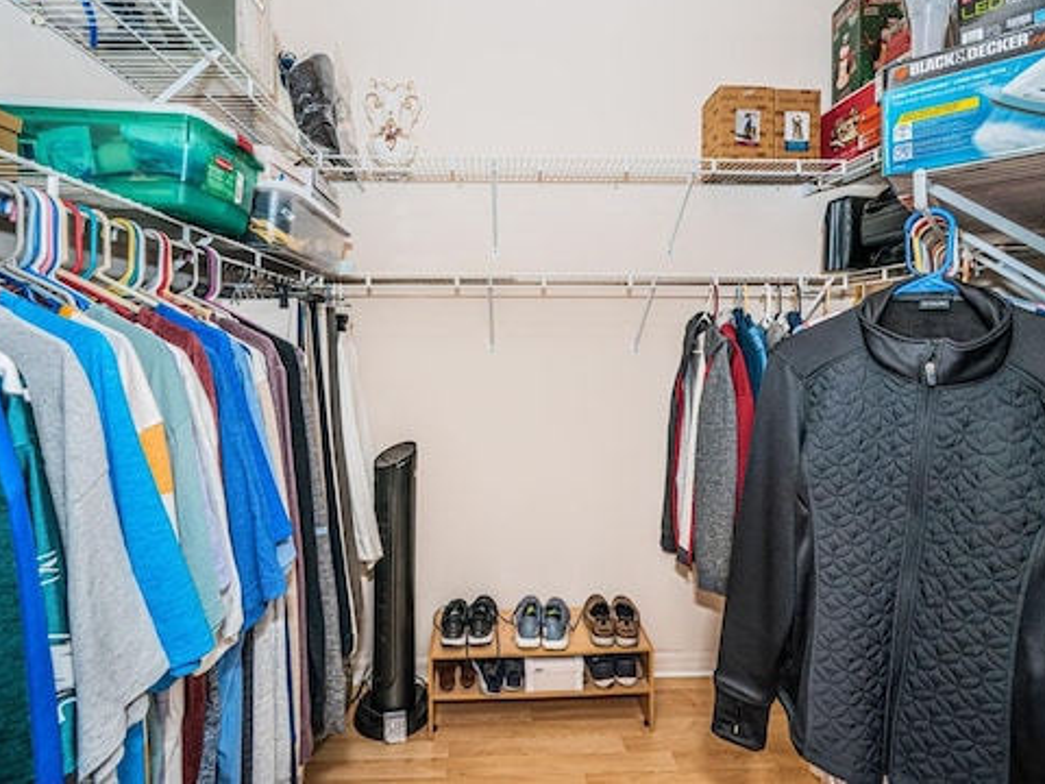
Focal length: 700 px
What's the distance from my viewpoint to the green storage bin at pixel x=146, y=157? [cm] ~120.3 cm
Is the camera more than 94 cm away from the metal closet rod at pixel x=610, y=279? yes
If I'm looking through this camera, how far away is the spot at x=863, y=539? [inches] ~44.0 in
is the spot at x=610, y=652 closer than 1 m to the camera no
